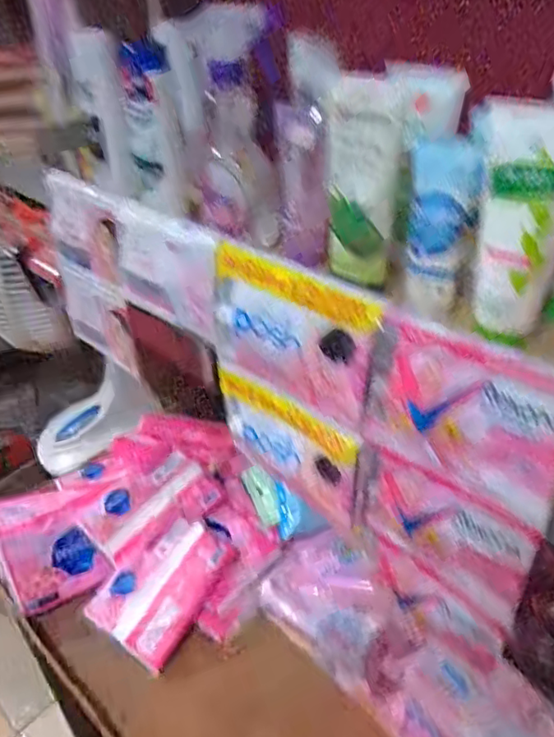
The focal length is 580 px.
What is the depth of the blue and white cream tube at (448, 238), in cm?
41.8
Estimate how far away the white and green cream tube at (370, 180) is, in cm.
44.3
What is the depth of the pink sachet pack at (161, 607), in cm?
68.1
